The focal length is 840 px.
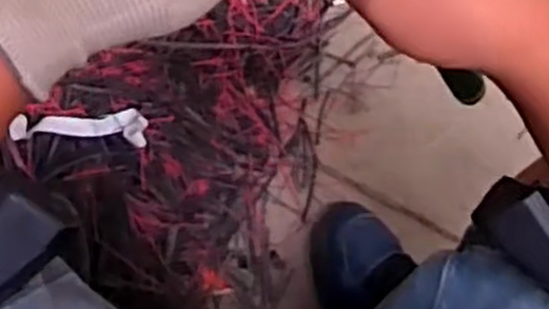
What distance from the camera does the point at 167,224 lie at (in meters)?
0.828

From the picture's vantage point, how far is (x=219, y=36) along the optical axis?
0.841 m

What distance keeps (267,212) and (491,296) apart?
1.356ft

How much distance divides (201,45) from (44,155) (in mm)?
187

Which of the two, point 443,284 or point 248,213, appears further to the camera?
point 248,213

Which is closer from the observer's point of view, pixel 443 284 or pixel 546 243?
pixel 546 243

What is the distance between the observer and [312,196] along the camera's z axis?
884 mm

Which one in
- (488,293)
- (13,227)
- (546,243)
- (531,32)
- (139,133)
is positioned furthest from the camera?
(139,133)

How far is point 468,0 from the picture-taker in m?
0.349

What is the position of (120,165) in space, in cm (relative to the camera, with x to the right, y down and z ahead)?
(-15.0, 1.0, 82.0)

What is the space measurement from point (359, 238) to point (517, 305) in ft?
1.201

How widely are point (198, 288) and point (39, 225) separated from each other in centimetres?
55.2

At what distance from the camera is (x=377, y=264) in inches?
32.39

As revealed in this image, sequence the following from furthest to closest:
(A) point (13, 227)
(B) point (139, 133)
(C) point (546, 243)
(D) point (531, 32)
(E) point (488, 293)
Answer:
(B) point (139, 133) > (E) point (488, 293) > (C) point (546, 243) > (D) point (531, 32) > (A) point (13, 227)

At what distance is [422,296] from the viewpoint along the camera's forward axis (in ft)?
1.754

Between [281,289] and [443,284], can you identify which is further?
[281,289]

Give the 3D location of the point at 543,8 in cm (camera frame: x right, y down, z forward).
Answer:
(11.4, -6.2, 35.4)

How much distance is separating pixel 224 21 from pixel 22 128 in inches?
8.76

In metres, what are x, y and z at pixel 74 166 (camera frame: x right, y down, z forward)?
(-0.195, 0.011, 0.822)

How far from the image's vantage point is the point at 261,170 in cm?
87.2

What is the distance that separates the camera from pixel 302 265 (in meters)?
0.884

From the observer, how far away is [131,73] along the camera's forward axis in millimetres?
835

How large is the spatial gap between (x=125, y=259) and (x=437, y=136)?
1.167 feet
